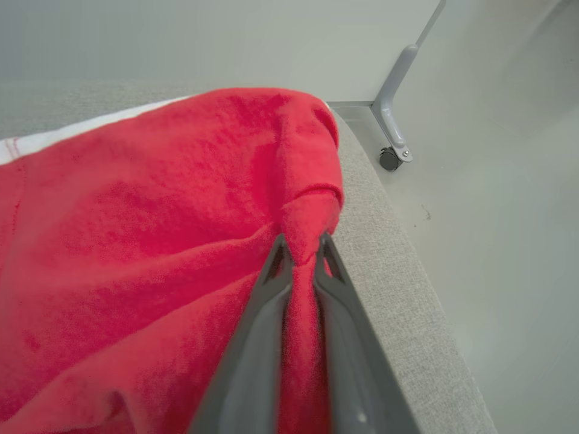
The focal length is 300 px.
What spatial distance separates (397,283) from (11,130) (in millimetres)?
285

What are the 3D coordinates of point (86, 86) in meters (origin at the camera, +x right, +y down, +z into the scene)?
(-0.160, -0.103, 0.231)

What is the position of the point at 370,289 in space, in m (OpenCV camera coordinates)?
(0.056, 0.050, 0.207)

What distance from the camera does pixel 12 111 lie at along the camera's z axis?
19.9cm

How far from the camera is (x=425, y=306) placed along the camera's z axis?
0.719 feet

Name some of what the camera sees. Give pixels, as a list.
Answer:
- pale floor (540, 270)
- soft red fabric garment (147, 241)

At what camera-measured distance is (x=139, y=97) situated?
23.8 centimetres

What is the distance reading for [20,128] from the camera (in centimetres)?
19.3

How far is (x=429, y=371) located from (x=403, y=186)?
1.960 feet

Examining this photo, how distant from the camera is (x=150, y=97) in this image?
0.242 metres

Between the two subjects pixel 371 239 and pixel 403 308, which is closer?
pixel 403 308

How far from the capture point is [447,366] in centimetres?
19.9

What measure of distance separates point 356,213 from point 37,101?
0.825 feet

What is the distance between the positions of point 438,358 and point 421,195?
576mm

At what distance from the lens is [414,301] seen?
8.53 inches

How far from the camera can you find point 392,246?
0.238 m
